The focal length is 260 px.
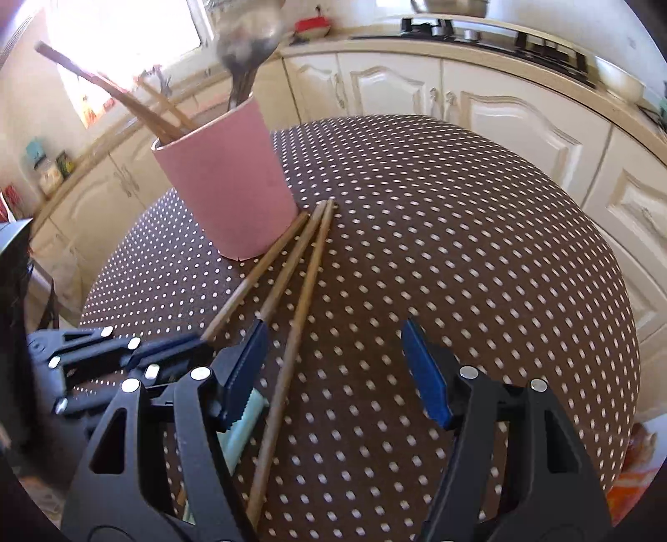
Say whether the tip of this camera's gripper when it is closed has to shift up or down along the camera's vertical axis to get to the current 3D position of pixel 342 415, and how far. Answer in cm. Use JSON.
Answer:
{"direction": "down", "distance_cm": 4.8}

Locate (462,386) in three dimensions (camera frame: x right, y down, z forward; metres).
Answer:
(0.041, 0.042, 0.068)

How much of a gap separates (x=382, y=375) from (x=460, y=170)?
20.1cm

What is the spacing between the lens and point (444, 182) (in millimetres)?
213

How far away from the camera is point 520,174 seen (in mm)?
204

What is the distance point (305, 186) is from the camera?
24.5 centimetres

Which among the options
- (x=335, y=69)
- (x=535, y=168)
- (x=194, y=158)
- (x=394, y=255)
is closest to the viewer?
(x=194, y=158)

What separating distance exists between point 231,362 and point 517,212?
22.7 centimetres

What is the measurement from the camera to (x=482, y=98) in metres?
0.420

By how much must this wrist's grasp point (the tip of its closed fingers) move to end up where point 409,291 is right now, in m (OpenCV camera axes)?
(0.046, -0.014, 0.027)

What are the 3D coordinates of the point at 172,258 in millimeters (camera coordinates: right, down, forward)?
(-164, 2, 221)

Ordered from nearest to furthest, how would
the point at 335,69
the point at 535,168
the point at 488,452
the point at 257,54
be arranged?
the point at 488,452, the point at 257,54, the point at 535,168, the point at 335,69

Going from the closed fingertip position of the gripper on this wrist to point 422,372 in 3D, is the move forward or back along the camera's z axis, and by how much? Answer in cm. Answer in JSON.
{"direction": "back", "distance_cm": 4.3}

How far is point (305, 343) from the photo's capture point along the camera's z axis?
14.8 cm

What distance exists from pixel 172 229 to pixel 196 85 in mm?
911

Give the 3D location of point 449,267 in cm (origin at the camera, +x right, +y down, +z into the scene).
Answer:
(7.7, 0.7, 16.2)

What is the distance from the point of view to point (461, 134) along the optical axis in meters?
0.266

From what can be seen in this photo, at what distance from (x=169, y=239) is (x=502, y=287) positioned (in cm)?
31.3

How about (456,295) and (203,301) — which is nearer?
(456,295)

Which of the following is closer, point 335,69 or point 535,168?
point 535,168

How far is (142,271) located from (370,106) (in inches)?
31.26

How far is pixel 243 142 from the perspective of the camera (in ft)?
0.437

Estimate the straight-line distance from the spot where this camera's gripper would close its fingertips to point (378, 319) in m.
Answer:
0.032

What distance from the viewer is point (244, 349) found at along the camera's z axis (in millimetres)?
89

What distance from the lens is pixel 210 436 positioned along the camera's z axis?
4.8 cm

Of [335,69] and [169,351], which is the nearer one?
[169,351]

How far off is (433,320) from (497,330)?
0.137 ft
